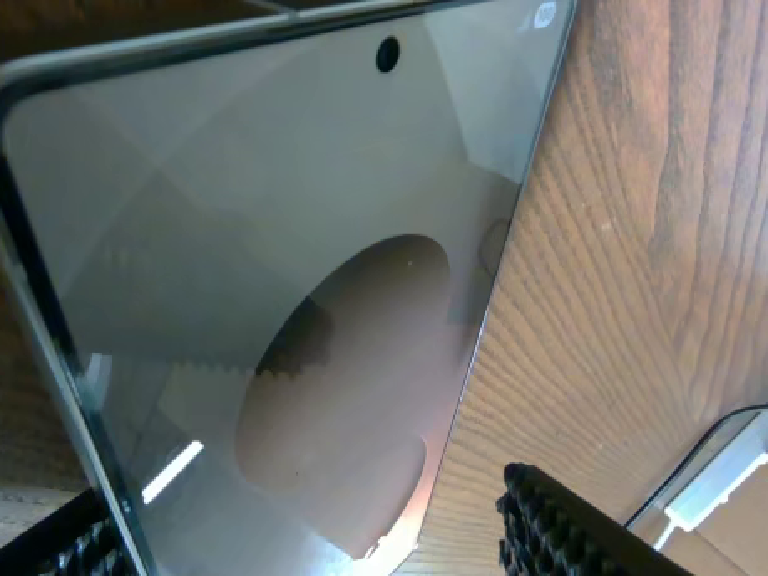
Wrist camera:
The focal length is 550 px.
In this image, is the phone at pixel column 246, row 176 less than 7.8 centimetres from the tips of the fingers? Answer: yes
